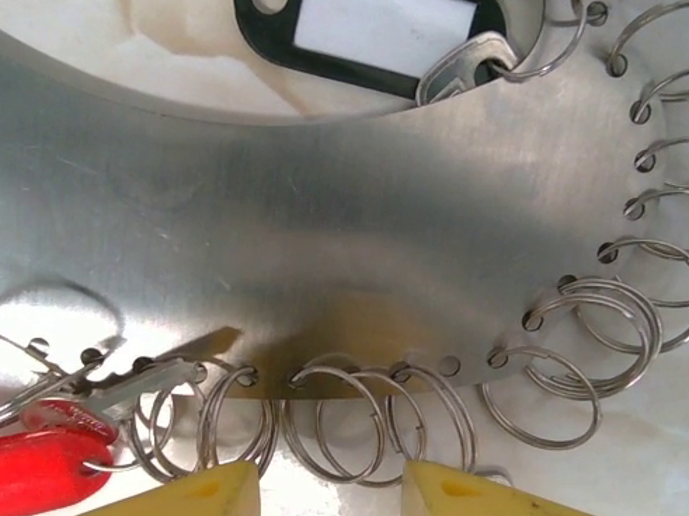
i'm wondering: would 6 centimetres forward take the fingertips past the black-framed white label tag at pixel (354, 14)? Yes
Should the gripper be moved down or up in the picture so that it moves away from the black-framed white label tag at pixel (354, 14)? Down
